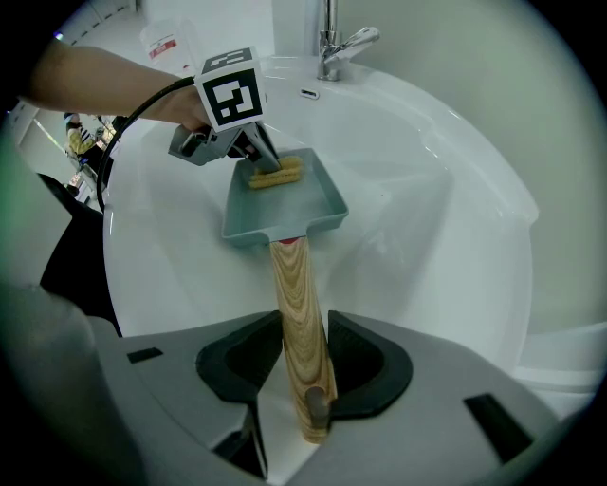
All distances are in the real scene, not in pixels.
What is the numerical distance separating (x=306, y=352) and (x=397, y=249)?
18.5 cm

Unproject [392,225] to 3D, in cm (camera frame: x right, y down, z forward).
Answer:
(14.1, -2.6, 20.9)

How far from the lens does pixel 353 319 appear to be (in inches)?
3.19

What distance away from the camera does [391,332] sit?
0.062m

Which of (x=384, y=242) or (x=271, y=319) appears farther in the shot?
(x=384, y=242)

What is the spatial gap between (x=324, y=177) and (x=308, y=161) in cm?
8.3

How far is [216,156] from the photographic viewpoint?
178 millimetres

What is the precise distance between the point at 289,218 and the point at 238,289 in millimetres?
127

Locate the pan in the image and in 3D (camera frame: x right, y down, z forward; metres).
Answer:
(284, 203), at (-0.035, -0.065, 0.237)

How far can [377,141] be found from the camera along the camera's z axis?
0.204 metres

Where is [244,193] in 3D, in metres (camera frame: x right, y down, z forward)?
(-0.113, -0.091, 0.248)

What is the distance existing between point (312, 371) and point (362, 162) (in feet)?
1.024

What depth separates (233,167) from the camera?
0.965 ft

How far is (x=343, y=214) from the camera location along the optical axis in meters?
0.171

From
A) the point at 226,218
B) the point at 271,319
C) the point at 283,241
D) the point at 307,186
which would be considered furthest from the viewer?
the point at 307,186

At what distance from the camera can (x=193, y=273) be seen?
0.188 metres

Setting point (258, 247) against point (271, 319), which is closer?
point (271, 319)

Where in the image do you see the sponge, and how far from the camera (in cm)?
(276, 175), 25.0 cm

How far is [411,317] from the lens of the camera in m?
0.159
